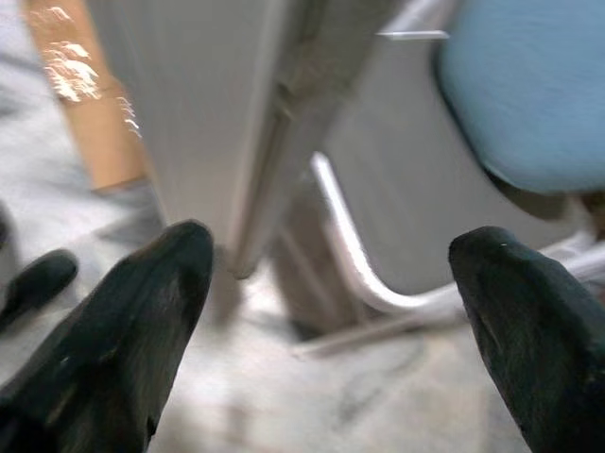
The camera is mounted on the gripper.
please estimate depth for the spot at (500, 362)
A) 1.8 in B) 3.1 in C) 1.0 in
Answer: B
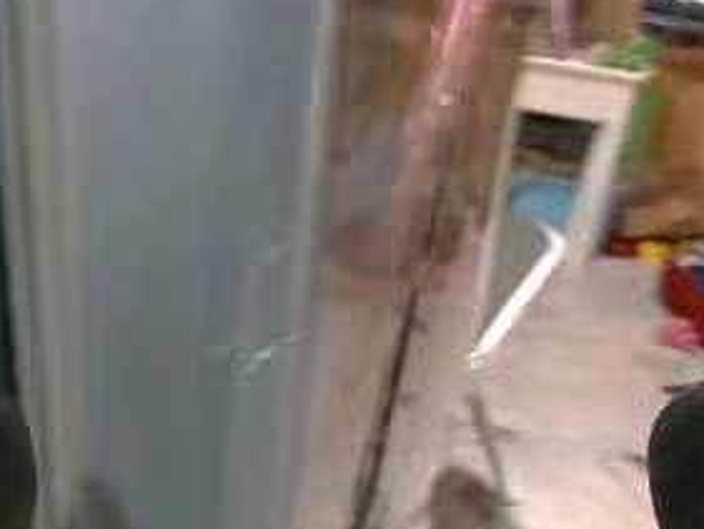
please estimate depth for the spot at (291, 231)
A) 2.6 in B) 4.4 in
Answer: B
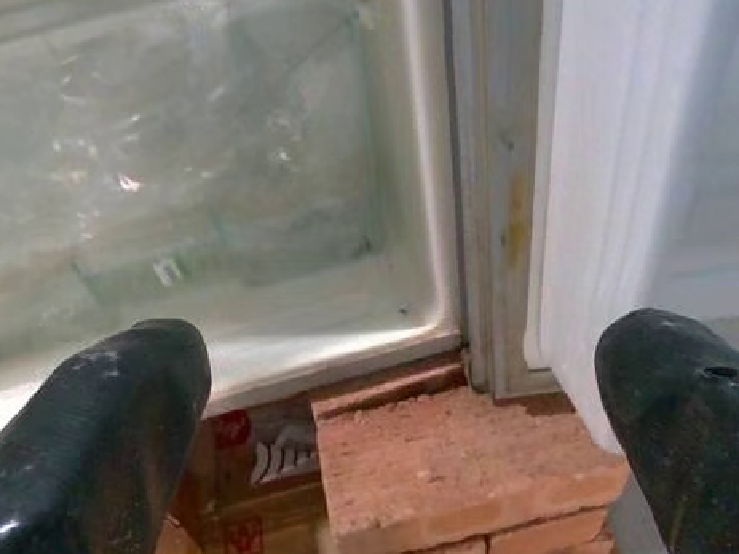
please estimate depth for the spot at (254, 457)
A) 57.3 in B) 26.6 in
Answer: B
